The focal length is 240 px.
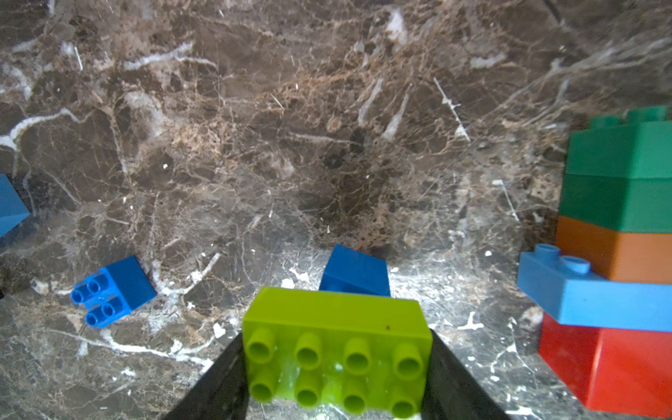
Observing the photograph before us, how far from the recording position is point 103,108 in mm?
150

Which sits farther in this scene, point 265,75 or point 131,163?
point 131,163

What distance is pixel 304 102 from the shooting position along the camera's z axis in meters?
0.131

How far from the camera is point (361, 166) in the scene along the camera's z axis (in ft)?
0.435

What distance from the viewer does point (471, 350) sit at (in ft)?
0.466

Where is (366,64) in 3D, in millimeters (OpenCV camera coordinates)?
(17, -70, 123)

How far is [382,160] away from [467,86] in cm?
5.3

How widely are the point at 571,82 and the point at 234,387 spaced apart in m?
0.186

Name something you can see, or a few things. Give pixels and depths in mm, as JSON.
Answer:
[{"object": "lime green oblong plastic brick", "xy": [336, 327], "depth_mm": 77}]

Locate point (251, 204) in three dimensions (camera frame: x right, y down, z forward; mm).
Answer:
(-52, -3, 146)

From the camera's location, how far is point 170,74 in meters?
0.139

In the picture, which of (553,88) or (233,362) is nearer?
(233,362)

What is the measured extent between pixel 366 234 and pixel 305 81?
0.087 meters

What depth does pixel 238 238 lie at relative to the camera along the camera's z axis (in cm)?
15.2

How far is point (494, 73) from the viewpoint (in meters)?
0.116

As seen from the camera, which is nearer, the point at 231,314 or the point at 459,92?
the point at 459,92

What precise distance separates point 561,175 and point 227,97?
184 mm

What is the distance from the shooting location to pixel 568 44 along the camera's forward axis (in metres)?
0.110
